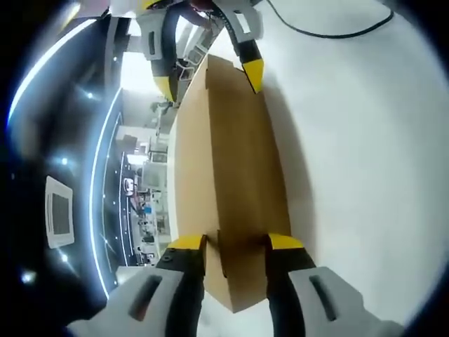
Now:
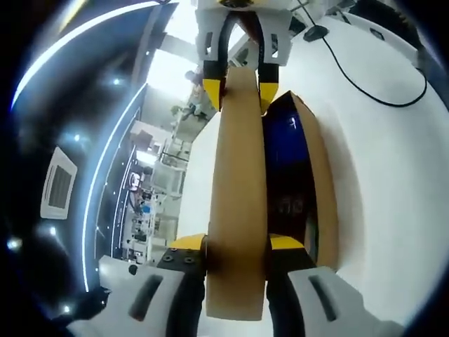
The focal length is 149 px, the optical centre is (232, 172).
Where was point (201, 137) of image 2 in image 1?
[172, 132]
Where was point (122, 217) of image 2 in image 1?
[128, 223]
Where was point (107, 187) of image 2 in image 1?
[106, 199]
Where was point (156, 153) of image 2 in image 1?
[144, 153]
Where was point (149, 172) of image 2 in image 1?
[141, 173]
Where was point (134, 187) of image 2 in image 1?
[130, 192]
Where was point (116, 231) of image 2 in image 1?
[125, 239]
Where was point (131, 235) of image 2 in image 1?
[141, 239]
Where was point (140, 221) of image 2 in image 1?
[145, 223]
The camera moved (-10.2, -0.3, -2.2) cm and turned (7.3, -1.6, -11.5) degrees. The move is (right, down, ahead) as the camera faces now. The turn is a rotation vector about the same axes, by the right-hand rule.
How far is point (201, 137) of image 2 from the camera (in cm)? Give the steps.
Same point in image 1: (172, 132)
Lens distortion: too large to triangulate
Depth by eye ≈ 95.0 cm
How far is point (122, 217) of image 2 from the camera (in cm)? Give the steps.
Same point in image 1: (128, 223)
Lens distortion: too large to triangulate
Depth by eye ≈ 449.8 cm
